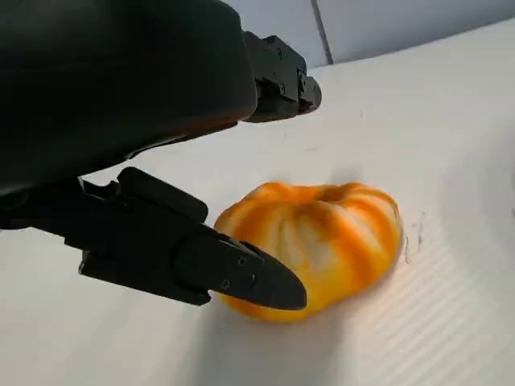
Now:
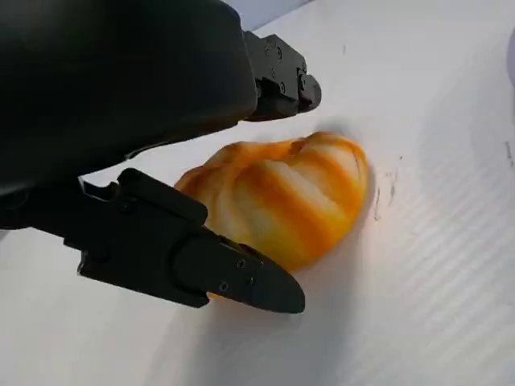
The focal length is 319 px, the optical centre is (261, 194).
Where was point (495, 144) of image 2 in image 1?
[497, 211]
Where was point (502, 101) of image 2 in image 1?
[499, 177]
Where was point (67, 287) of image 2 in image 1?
[73, 306]
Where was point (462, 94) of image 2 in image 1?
[466, 167]
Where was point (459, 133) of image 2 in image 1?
[467, 198]
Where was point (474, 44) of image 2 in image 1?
[471, 128]
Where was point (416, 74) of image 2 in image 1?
[425, 145]
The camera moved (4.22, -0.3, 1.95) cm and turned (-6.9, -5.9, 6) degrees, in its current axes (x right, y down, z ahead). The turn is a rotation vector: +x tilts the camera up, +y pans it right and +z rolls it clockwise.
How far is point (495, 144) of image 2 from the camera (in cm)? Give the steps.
In image 1: (497, 211)
Lens distortion: small
With the camera's turn undone = (497, 211) rotated by (6.9, 5.9, -6) degrees = (552, 143)
Parallax in x = 552 - 495 = 57 px
Pixels from centre = 552 - 261 = 291 px
Depth = (focal length * move right - pixels from centre * move ahead) / parallax = (319 * 4.22 - 291 * 1.95) / 57 = (1346.18 - 567.45) / 57 = 778.73 / 57 = 13.7 cm
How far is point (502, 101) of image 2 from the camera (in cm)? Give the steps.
In image 1: (499, 177)
Lens distortion: small
With the camera's turn undone = (499, 177) rotated by (6.9, 5.9, -6) degrees = (554, 105)
Parallax in x = 554 - 502 = 52 px
Pixels from centre = 554 - 261 = 293 px
Depth = (focal length * move right - pixels from centre * move ahead) / parallax = (319 * 4.22 - 293 * 1.95) / 52 = (1346.18 - 571.35) / 52 = 774.83 / 52 = 14.9 cm
